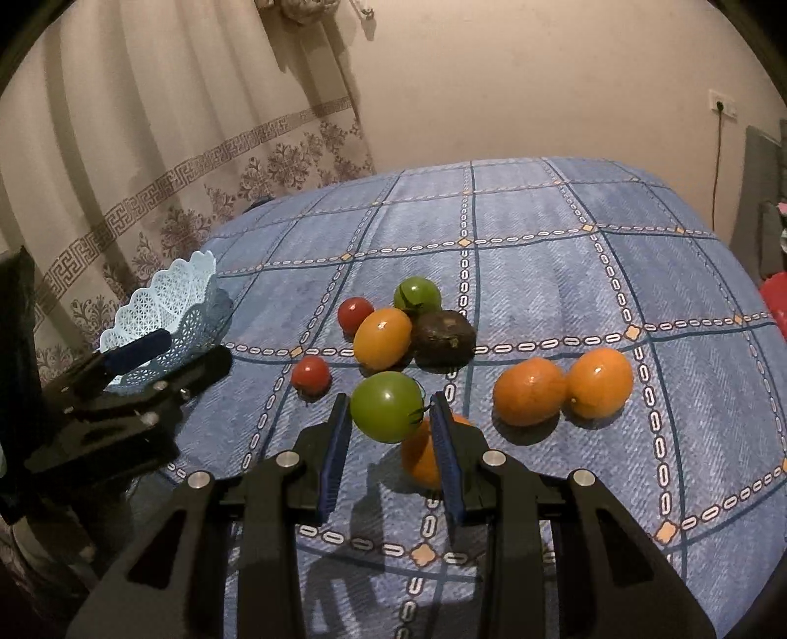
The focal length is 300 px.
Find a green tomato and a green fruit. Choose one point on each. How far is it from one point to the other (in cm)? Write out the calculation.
Green tomato: pixel (386, 404), depth ~ 10.7 cm
Green fruit: pixel (416, 296), depth ~ 20.8 cm
Difference across the image ~ 5.2 cm
Depth difference = 20.8 - 10.7 = 10.1 cm
Straight-line distance = sqrt(difference across the image**2 + depth difference**2) = sqrt(5.2**2 + 10.1**2) = 11.4 cm
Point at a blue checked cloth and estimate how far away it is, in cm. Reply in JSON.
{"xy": [561, 258], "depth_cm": 22.8}
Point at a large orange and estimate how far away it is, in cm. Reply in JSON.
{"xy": [419, 462], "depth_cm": 12.6}
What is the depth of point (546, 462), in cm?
13.0
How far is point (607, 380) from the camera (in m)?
0.121
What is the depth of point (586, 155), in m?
0.810
